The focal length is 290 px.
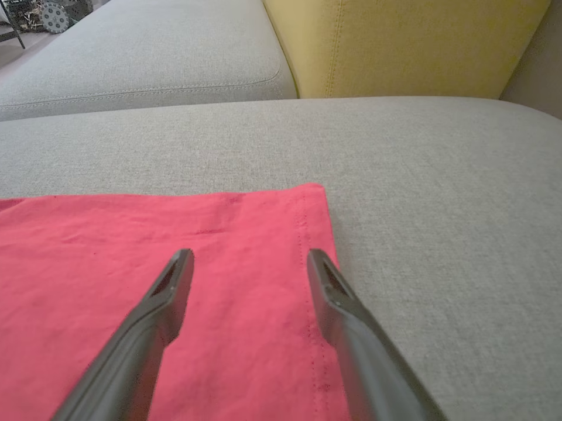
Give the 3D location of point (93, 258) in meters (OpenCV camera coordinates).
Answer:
(-0.105, 0.027, 0.149)

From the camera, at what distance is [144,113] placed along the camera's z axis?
0.310 meters

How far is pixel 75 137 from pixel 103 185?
102mm

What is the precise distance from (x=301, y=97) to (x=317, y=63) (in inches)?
3.35

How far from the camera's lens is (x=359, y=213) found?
0.193 m

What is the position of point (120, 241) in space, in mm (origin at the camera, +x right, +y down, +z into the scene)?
(-95, 18, 159)

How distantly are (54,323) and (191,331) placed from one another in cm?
6.6

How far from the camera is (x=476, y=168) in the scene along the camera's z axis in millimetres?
238

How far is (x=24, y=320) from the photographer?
11.9 centimetres

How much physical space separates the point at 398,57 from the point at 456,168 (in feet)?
0.865

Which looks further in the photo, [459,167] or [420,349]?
[459,167]

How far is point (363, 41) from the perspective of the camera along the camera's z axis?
414mm

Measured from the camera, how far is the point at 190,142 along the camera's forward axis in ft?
0.823

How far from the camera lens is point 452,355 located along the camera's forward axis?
0.437 feet

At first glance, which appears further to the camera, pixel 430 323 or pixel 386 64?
pixel 386 64

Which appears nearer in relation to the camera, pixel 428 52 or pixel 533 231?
pixel 533 231

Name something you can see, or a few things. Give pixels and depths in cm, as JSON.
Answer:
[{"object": "yellow cushion", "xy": [397, 40], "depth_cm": 41.5}]

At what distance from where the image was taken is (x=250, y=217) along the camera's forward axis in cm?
17.8
